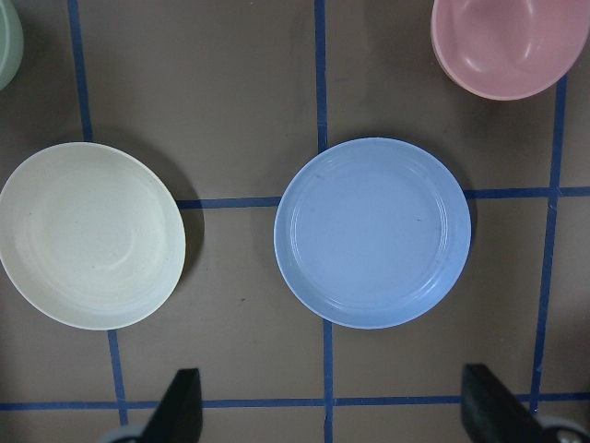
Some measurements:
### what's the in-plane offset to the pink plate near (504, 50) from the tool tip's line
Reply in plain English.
Slide 18.9cm to the right and 19.5cm up.

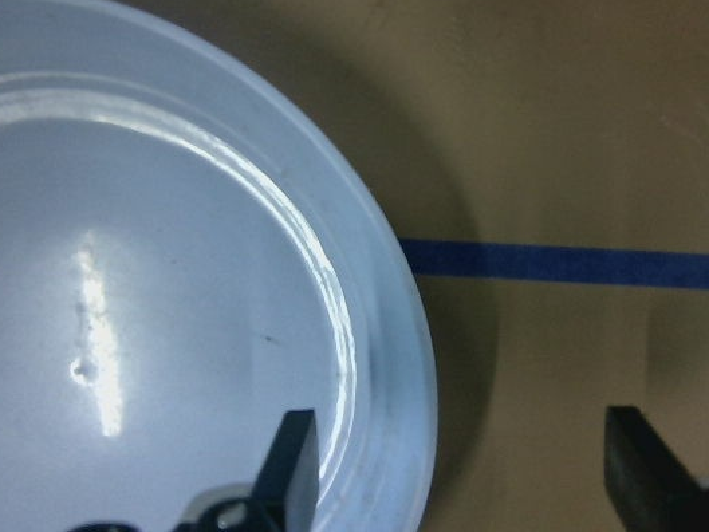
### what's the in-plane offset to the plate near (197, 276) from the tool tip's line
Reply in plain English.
Slide 7.0cm to the left and 3.9cm up.

